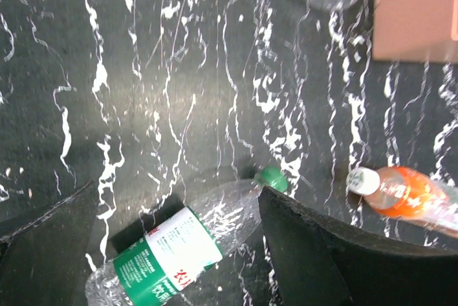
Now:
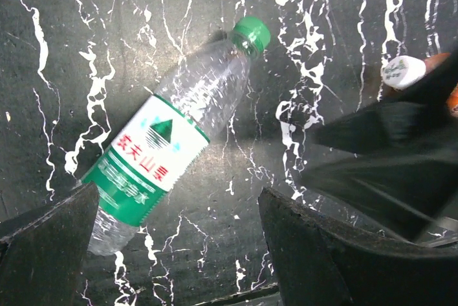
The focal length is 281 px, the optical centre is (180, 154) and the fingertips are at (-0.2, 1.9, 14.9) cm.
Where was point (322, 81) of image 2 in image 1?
[299, 172]
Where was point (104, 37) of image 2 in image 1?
[118, 132]
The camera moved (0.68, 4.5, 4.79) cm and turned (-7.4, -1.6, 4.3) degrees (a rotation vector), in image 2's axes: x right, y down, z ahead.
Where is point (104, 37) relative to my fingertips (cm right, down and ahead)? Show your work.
Match in image 1: (118, 132)
Lens distortion: small
With the camera's turn undone = (118, 132) rotated by (7.4, 1.6, -4.3) degrees = (122, 100)
Shift in y = 100 - 37 = 63 px
Pixels from centre = 100 - 154 = -54 px
Depth = (focal length × move down - pixels from centre × move ahead) / shift = (281 × 4.5 - (-54) × 4.79) / 63 = (1264.5 - (-258.66)) / 63 = 1523.16 / 63 = 24.2 cm
Right of the camera = (x - centre x) × depth / focal length = (104 - 180) × 24.2 / 281 = -6.5 cm
Down from the camera = (y - centre y) × depth / focal length = (37 - 154) × 24.2 / 281 = -10.1 cm
From the fingertips = (right, down, depth) - fingertips = (-6.5, -10.1, 24.2) - (-0.2, 1.9, 14.9) = (-6.3, -12.0, 9.3) cm
Between the fingers? no
